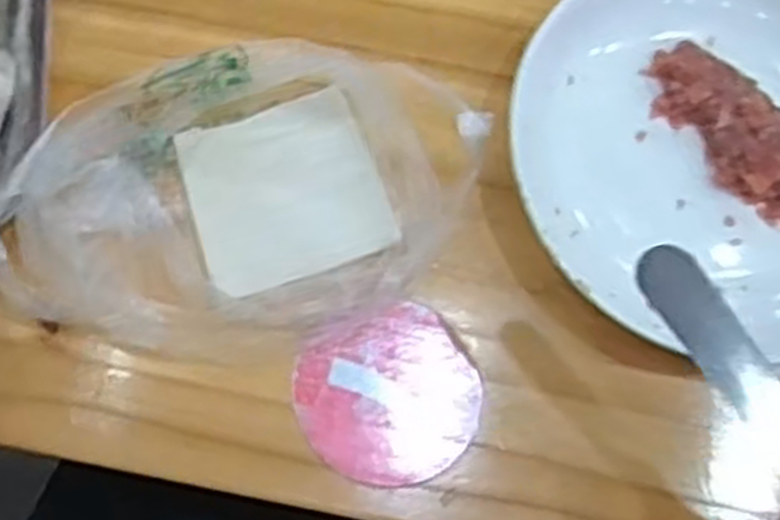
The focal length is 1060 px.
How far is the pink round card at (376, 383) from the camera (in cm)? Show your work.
Endpoints: (291, 394), (483, 394)
Real span ≈ 7.8 cm
Apparent span = 483 - 291 = 192 px
Distance = focal length × real span / apparent span = 1060 × 7.8 / 192 = 43.1 cm
